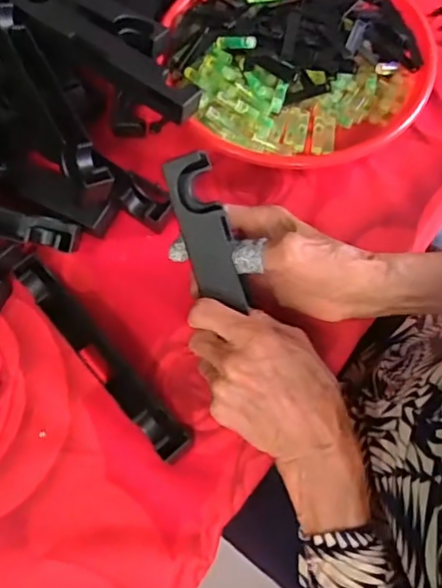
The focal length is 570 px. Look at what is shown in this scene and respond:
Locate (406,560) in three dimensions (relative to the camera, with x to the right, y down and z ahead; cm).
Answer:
(12.0, 17.2, 37.1)

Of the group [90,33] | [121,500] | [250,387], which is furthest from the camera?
[90,33]

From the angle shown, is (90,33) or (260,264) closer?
(260,264)

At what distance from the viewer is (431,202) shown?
0.489 meters

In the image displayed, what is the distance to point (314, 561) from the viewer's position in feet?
1.174

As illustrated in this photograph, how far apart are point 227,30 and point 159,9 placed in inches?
3.85

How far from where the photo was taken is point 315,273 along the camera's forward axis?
375mm

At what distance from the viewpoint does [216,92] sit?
1.647 ft

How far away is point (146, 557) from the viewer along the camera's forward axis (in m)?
0.399

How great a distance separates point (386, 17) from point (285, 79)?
123 mm

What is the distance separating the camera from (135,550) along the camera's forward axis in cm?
40.0

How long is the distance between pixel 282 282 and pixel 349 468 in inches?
5.09

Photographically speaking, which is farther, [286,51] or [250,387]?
[286,51]

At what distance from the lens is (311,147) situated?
50.9 centimetres

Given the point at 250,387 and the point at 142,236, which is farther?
the point at 142,236

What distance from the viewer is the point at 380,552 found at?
348mm

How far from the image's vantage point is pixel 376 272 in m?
0.388

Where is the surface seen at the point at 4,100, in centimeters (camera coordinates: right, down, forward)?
(-19.3, -17.3, 51.0)

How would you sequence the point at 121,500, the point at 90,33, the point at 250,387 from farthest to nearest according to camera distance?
the point at 90,33 → the point at 121,500 → the point at 250,387

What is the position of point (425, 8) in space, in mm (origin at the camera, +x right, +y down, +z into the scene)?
(209, -292, 572)

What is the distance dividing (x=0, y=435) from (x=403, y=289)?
0.317 meters

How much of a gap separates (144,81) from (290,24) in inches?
6.08

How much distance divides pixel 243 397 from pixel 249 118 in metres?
0.263
